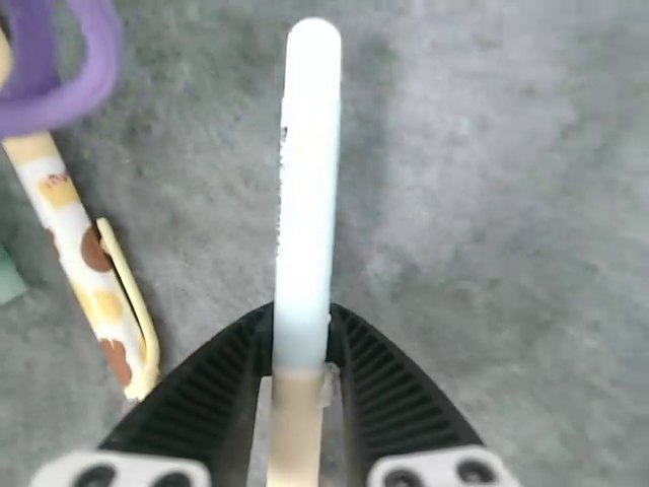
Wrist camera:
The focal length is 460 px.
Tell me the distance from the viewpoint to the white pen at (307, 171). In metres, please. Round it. approx. 0.11 meters
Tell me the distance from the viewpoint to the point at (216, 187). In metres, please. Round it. approx. 0.13 meters
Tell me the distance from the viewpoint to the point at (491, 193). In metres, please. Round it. approx. 0.13 meters
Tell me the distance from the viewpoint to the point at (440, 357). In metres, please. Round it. approx. 0.14 meters
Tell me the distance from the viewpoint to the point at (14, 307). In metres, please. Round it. approx. 0.13 meters
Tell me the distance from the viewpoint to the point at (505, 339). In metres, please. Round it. approx. 0.14 meters
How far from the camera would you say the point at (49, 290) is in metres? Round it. approx. 0.13 meters
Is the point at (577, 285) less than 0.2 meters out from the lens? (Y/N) Y
